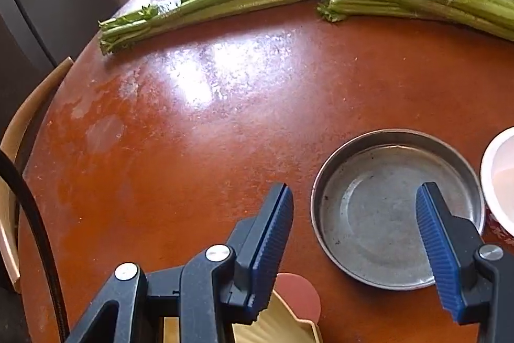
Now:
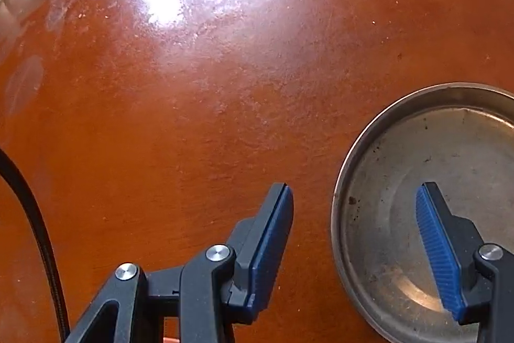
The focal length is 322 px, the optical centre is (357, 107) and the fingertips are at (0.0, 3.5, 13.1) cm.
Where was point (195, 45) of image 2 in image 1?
[235, 115]
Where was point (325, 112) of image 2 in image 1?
[313, 151]
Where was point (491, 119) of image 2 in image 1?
[415, 151]
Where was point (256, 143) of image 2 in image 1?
[273, 169]
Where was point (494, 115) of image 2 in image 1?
[416, 149]
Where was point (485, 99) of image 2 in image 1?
[410, 139]
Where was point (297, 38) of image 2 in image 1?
[297, 110]
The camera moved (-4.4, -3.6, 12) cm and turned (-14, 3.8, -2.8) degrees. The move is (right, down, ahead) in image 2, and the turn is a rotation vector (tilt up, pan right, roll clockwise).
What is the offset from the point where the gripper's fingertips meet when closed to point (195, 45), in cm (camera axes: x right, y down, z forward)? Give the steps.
Same point in image 1: (235, 115)
Lens distortion: too large to triangulate
Depth by eye ≈ 18.4 cm
Right of the camera ≈ -10.3 cm
Down from the camera ≈ -3.9 cm
From the fingertips = (right, down, depth) - fingertips = (-10.3, -3.9, 18.4) - (0.0, 3.5, 13.1) = (-10.3, -7.4, 5.3) cm
Would closing now pinch that exact spot? no
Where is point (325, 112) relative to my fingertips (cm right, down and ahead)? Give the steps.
Same point in image 1: (313, 151)
Lens distortion: small
Without the rotation = (313, 151) rotated by (14, -3.8, 2.8) degrees = (291, 69)
Parallax in y = 69 - 112 = -43 px
Pixels from centre = 69 - 107 = -38 px
Depth = (focal length * move down - pixels from centre * move ahead) / parallax = (322 * (-3.6) - (-38) * 12) / (-43) = (-1159.2 - (-456)) / (-43) = -703.2 / (-43) = 16.4 cm
Right of the camera = (x - centre x) * depth / focal length = (325 - 357) * 16.4 / 322 = -1.6 cm
Down from the camera = (y - centre y) * depth / focal length = (112 - 107) * 16.4 / 322 = 0.3 cm
From the fingertips = (right, down, depth) - fingertips = (-1.6, 0.3, 16.4) - (0.0, 3.5, 13.1) = (-1.6, -3.2, 3.3) cm
Would closing now pinch that exact spot? no
